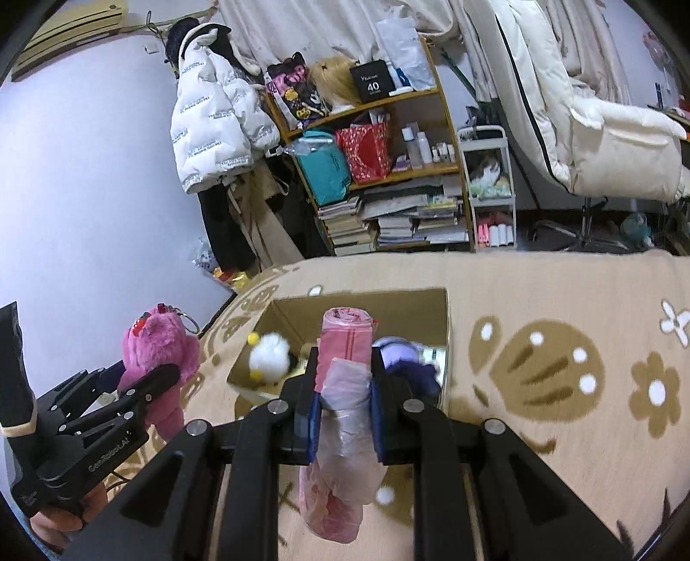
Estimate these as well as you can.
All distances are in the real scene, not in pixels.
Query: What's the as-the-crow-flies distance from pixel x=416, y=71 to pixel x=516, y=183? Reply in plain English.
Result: The actual distance between pixel x=416, y=71 and pixel x=516, y=183 is close to 72.0 cm.
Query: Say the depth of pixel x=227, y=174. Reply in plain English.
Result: From the viewpoint of this photo, pixel x=227, y=174 is 97.1 cm away.
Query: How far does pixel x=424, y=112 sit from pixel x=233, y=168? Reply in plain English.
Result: As the crow flies, pixel x=233, y=168 to pixel x=424, y=112 is 84.8 cm.
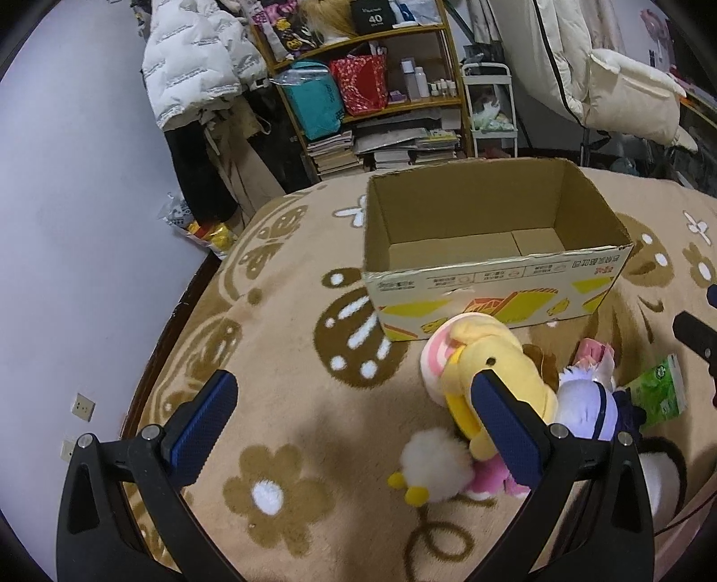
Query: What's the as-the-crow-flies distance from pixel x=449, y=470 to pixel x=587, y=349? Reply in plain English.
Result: The actual distance between pixel x=449, y=470 and pixel x=587, y=349 is close to 17.6 cm.
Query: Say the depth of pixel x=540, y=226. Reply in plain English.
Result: From the viewpoint of this photo, pixel x=540, y=226 is 30.3 cm away.
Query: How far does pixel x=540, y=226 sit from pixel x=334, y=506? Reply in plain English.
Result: As the crow flies, pixel x=334, y=506 to pixel x=540, y=226 is 40.0 cm.
